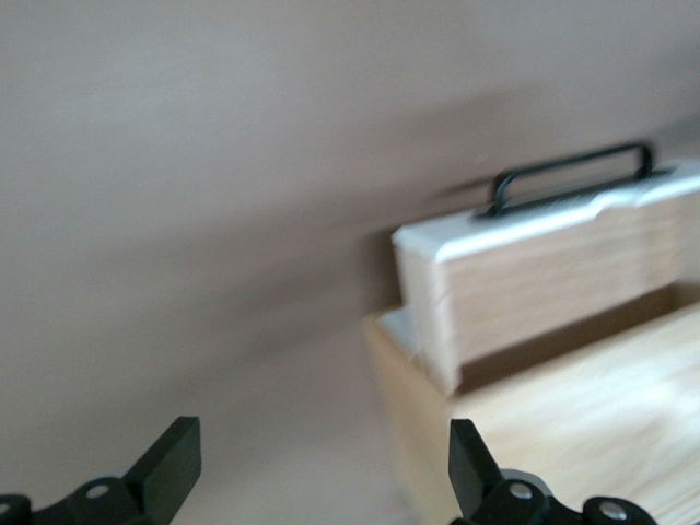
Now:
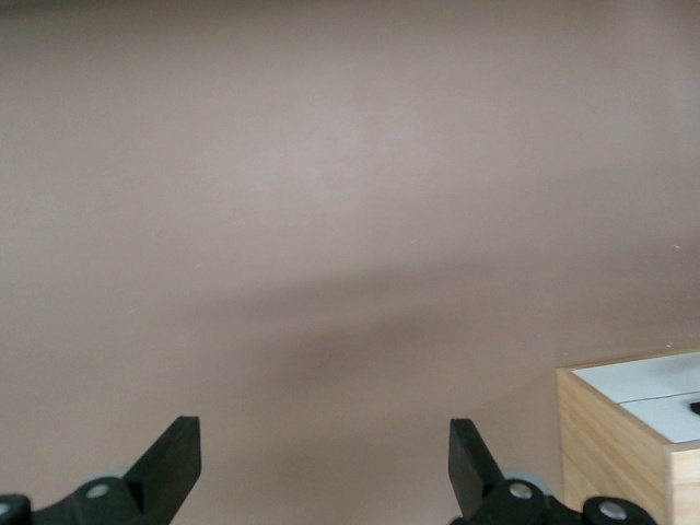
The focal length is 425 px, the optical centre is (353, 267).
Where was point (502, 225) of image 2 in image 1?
[261, 161]
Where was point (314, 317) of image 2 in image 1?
[13, 320]
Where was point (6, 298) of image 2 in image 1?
out of view
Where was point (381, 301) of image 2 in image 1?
[112, 282]
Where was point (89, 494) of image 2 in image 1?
on the gripper
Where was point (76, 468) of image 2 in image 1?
out of view
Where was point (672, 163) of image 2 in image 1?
[457, 66]
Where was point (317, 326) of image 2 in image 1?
[22, 331]
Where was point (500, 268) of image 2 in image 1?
[269, 217]
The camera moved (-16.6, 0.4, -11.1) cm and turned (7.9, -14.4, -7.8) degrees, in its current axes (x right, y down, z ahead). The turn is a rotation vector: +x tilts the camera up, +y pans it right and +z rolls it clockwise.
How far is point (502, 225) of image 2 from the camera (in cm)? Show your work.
Match in image 1: (261, 161)
Lens distortion: small
Without the rotation = (261, 161) rotated by (-7.9, 14.4, 7.8) degrees = (381, 219)
Shift in x = 381 − 502 = -121 px
Pixels from centre = 381 − 353 = 28 px
Depth = (focal length × move right − pixels from centre × move ahead) ÷ shift = (425 × (-16.6) − 28 × (-11.1)) ÷ (-121) = (-7055 − (-310.8)) ÷ (-121) = -6744.2 ÷ (-121) = 55.7 cm
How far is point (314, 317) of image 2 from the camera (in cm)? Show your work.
Match in image 1: (13, 320)
Lens distortion: small
Without the rotation = (13, 320) rotated by (-7.9, 14.4, 7.8) degrees = (150, 334)
Shift in x = 150 − 314 = -164 px
Pixels from centre = 150 − 353 = -203 px
Depth = (focal length × move right − pixels from centre × move ahead) ÷ shift = (425 × (-16.6) − (-203) × (-11.1)) ÷ (-164) = (-7055 − 2253.3) ÷ (-164) = -9308.3 ÷ (-164) = 56.8 cm
